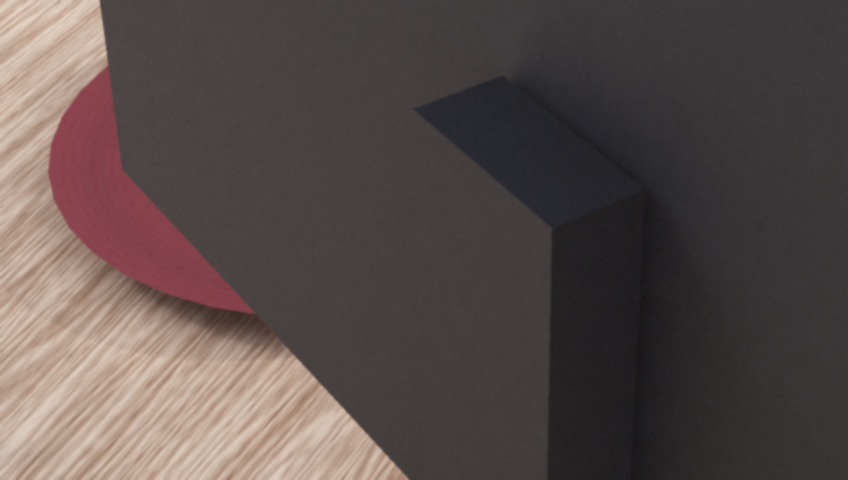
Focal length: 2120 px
Query: Ranking point (24, 81) and point (736, 90) by distance from the camera, which comes out farther?
Result: Point (24, 81).
Query: Quick one: depth of point (307, 143) in centimetres?
Result: Approx. 61.6 centimeters.
Query: Estimate depth: point (91, 140). In centimetres, please.
Result: Approx. 95.1 centimeters.
Query: how far apart point (24, 81) and point (736, 90)
In centimetres, please.
Result: Approx. 64.6 centimeters.
Query: Which is closer: point (151, 169), point (702, 192)?
Result: Point (702, 192).
Query: Say the depth of point (820, 347). In centimetres, please.
Result: Approx. 42.8 centimeters.
Query: how far point (702, 192) from point (307, 143)
In centimetres, please.
Result: Approx. 19.5 centimeters.
